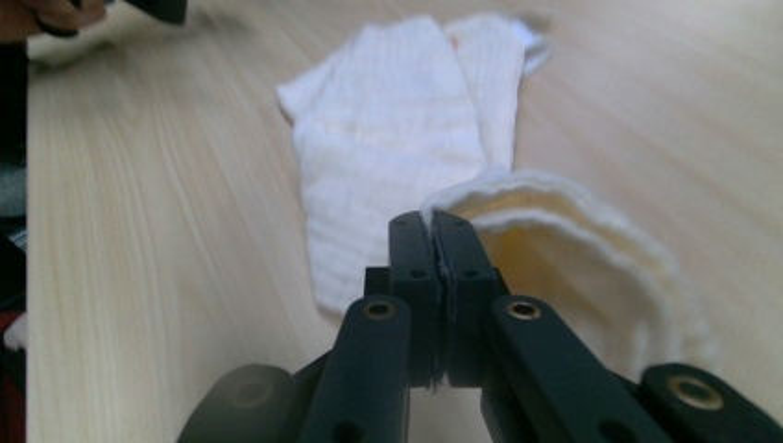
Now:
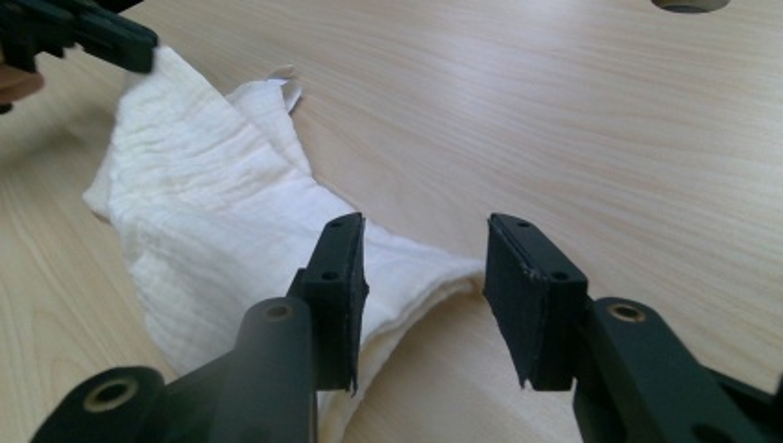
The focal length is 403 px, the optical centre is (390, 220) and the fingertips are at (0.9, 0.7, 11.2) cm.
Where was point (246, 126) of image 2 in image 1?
[464, 97]
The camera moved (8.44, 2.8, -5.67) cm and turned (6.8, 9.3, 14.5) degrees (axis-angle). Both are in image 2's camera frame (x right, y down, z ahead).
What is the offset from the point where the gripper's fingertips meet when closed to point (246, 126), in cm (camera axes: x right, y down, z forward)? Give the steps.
In image 1: (464, 97)
Lens distortion: small
Corrected for the turn = (464, 97) rotated by (-6.8, -9.3, -14.5) degrees = (371, 142)
Disparity in x = 371 - 246 = 125 px
Pixels from centre = 371 - 390 = -19 px
Depth = (focal length * move right - pixels from centre * move ahead) / disparity = (403 * 8.44 - (-19) * (-5.67)) / 125 = (3401.32 - 107.73) / 125 = 3293.59 / 125 = 26.3 cm
Right of the camera = (x - centre x) * depth / focal length = (246 - 390) * 26.3 / 403 = -9.4 cm
Down from the camera = (y - centre y) * depth / focal length = (126 - 220) * 26.3 / 403 = -6.1 cm
Offset = (right, down, depth) - fingertips = (-9.4, -6.1, 26.3) - (0.9, 0.7, 11.2) = (-10.3, -6.8, 15.1) cm
Between the fingers? no
